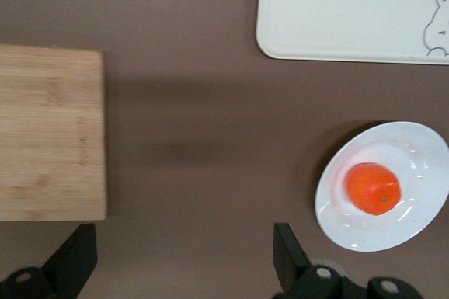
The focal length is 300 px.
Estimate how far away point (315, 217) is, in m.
0.498
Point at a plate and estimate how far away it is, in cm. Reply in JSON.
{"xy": [419, 225], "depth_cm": 50.6}
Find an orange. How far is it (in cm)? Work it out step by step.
Location: (374, 189)
Edge pixels: (354, 205), (389, 170)
Size in pixels = sqrt((389 - 354)**2 + (205 - 170)**2) = 49 px
Real size ~ 7.4 cm
Distance = focal length * real size / size in pixels = 300 * 7.4 / 49 = 45.3 cm
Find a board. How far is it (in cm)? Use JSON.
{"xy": [26, 131], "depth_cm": 37.9}
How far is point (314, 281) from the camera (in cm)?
10.0
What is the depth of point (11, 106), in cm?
36.8
